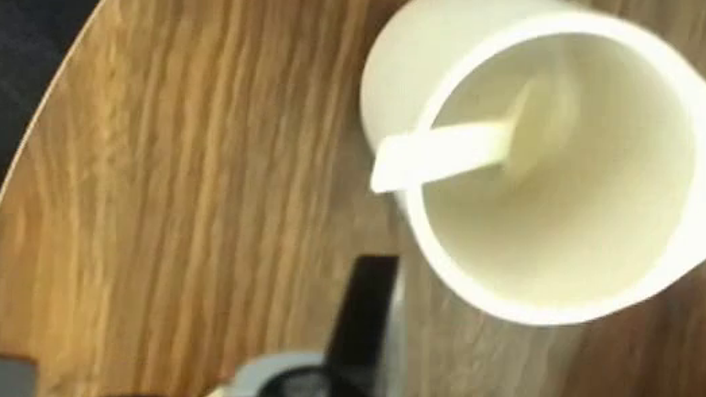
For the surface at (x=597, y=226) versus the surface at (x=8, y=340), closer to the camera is the surface at (x=597, y=226).
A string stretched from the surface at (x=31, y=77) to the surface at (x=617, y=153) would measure 1120 mm.
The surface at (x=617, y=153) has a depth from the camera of 286 mm.
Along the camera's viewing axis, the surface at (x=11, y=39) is 1277 mm out.
